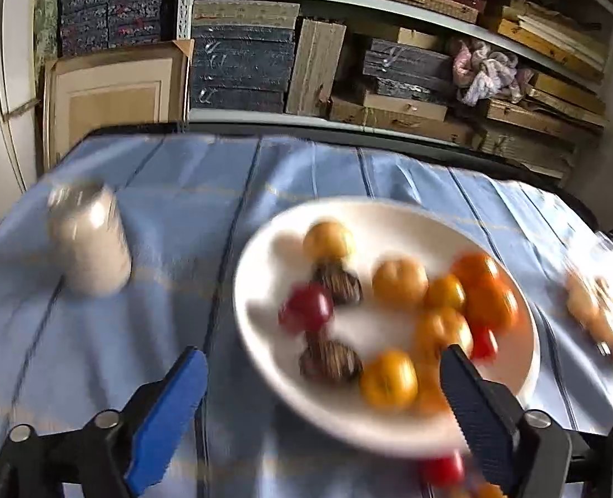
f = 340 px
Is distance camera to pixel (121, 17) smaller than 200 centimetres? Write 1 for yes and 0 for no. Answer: 1
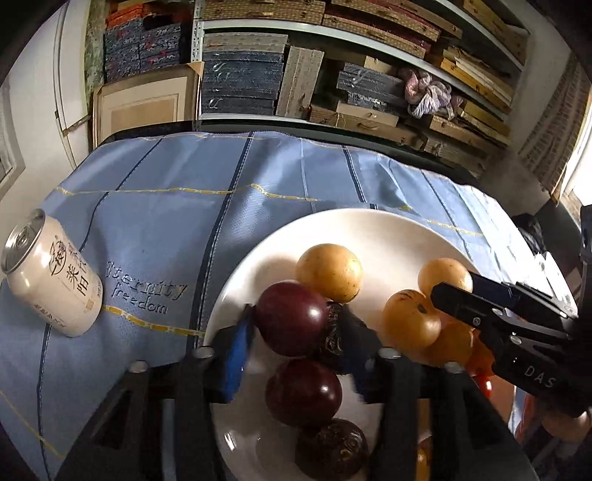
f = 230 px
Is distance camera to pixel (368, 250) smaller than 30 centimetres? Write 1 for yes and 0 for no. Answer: 1
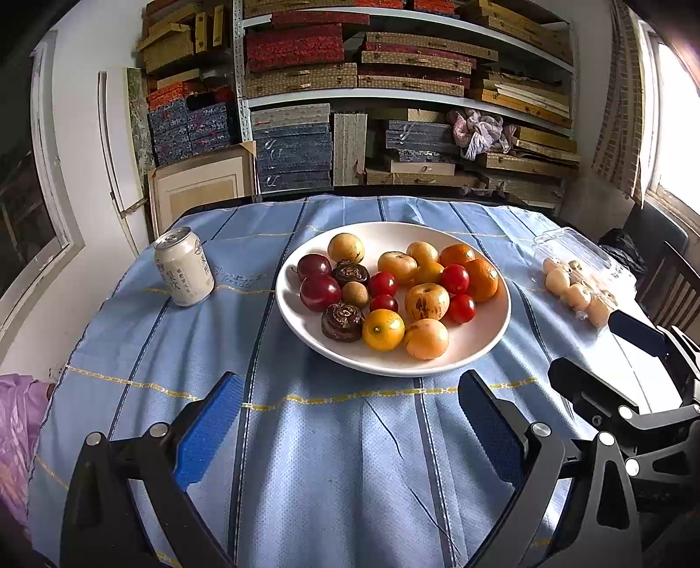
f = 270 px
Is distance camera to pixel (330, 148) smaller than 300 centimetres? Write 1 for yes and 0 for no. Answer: 1
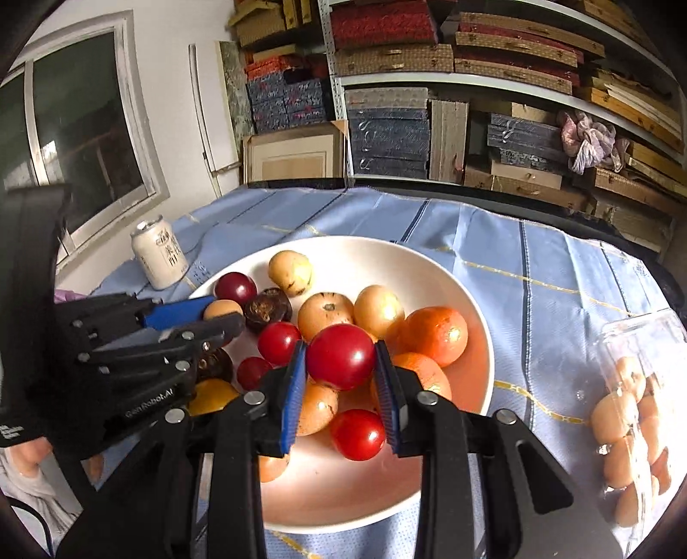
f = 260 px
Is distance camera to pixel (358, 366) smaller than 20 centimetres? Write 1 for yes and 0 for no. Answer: 1
